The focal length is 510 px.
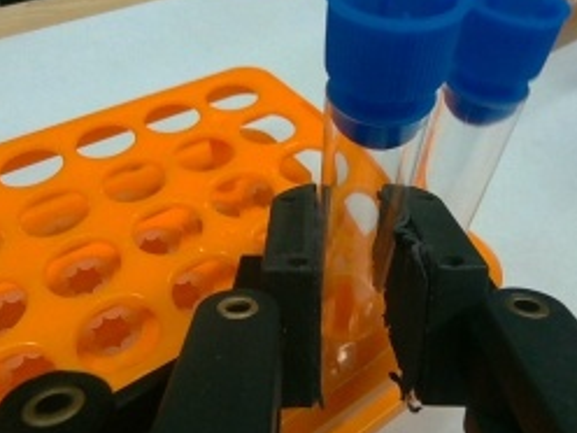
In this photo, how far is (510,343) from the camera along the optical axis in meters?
0.063

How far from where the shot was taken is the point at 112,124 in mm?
164

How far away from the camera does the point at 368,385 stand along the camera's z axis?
0.095 meters

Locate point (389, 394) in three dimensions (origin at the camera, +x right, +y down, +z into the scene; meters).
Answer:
(0.022, 0.039, 0.109)

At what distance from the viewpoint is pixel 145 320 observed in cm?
11.4

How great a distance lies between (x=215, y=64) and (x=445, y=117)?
223mm

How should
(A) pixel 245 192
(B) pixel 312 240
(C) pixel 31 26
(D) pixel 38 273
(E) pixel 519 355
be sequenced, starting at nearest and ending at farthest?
(E) pixel 519 355 < (B) pixel 312 240 < (D) pixel 38 273 < (A) pixel 245 192 < (C) pixel 31 26

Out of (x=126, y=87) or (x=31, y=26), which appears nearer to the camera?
(x=126, y=87)

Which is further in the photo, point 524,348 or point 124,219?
point 124,219

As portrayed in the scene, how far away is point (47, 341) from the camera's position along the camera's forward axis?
110mm

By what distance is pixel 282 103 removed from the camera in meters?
0.173

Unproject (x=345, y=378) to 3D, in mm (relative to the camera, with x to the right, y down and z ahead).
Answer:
(11, 30, 93)

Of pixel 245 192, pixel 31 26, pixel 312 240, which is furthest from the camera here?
pixel 31 26

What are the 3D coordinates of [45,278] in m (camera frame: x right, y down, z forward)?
(-0.058, 0.015, 0.122)

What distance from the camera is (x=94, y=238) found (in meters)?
0.130

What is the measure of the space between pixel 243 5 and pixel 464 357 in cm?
31.5

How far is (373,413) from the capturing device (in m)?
0.110

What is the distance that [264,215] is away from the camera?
0.136m

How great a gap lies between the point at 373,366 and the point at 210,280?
0.047m

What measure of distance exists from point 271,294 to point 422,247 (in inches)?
0.94

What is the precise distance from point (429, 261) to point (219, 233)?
0.069m

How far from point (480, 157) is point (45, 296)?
98 mm

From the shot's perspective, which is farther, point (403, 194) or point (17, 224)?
point (17, 224)
